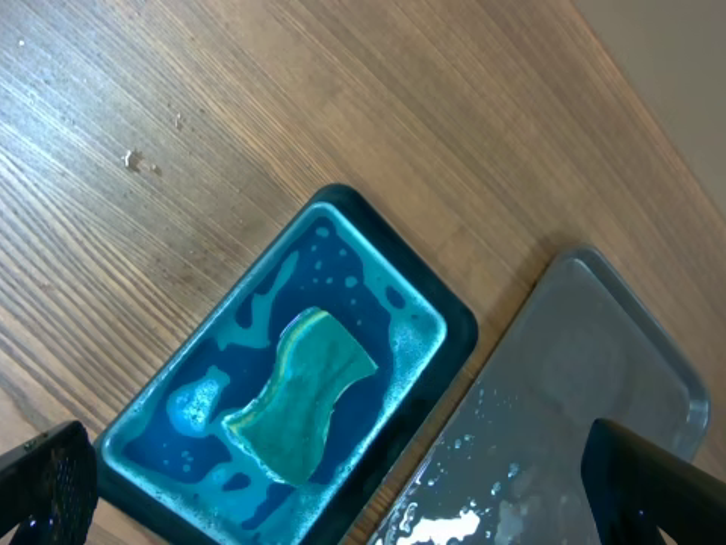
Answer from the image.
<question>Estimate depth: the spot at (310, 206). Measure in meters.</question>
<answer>0.401 m.</answer>
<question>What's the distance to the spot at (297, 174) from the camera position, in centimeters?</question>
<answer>About 40.1 cm.</answer>
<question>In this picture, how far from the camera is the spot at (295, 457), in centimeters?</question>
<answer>Around 38.4 cm.</answer>
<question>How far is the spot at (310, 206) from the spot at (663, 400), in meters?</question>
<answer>About 0.464 m.</answer>
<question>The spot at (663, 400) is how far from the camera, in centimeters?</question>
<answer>That's 57.0 cm.</answer>
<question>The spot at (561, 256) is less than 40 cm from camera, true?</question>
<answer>No.</answer>
